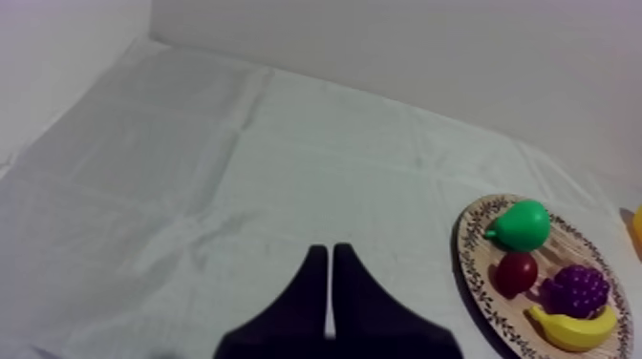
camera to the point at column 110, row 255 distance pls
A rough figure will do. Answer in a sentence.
I'd say 294 mm.
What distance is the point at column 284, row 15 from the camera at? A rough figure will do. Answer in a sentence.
It's 597 mm away.
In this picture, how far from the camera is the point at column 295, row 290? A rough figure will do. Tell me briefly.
91 mm or so.
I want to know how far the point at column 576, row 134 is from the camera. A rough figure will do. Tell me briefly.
702 mm from the camera.
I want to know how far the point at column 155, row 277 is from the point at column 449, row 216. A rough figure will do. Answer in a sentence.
My estimate is 359 mm.
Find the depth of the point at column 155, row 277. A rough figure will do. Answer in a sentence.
The point at column 155, row 277 sits about 294 mm away.
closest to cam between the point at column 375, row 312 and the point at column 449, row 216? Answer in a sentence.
The point at column 375, row 312 is nearer.
